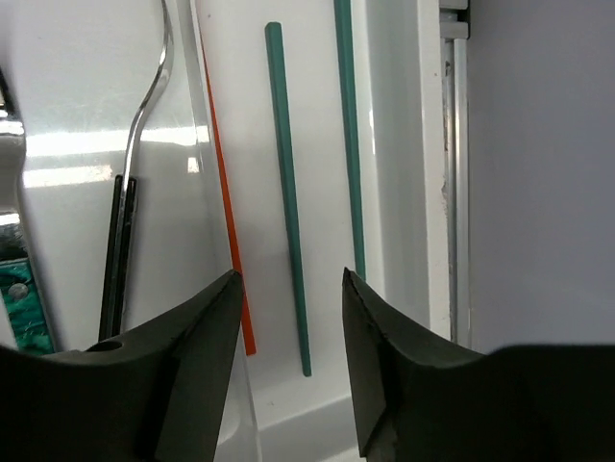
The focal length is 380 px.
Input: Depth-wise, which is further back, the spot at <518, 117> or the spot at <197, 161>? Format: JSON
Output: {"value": "spot at <518, 117>"}
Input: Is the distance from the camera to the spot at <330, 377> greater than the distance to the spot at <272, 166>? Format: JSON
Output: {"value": true}
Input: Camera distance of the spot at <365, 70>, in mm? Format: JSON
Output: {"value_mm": 203}
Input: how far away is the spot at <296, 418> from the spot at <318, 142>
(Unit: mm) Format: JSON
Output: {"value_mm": 159}
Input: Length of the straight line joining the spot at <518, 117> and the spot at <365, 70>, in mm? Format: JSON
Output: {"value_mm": 119}
